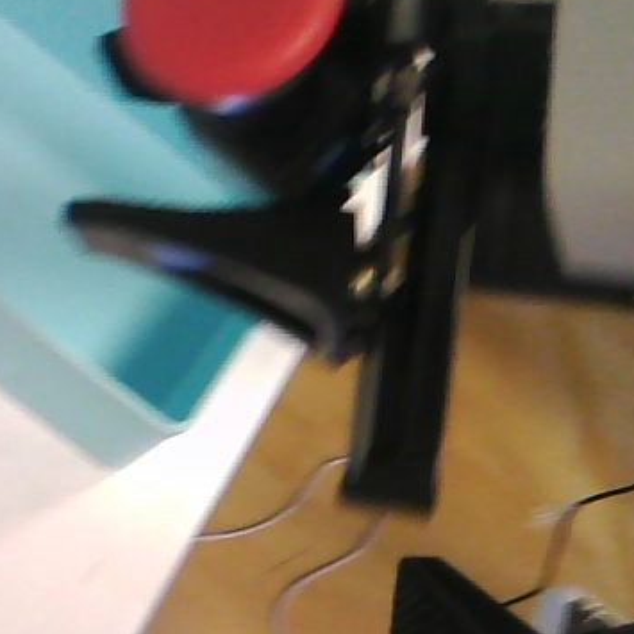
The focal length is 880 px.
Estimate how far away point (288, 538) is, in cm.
141.7
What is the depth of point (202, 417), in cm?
52.2
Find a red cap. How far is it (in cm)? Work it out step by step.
Location: (218, 24)
Endpoints: (124, 28), (334, 28)
Size in the image = 334 - 124 = 210 px
Actual size ≈ 4.2 cm
Depth = focal length * actual size / size in the image = 880 * 4.2 / 210 = 17.6 cm
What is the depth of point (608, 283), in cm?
16.9
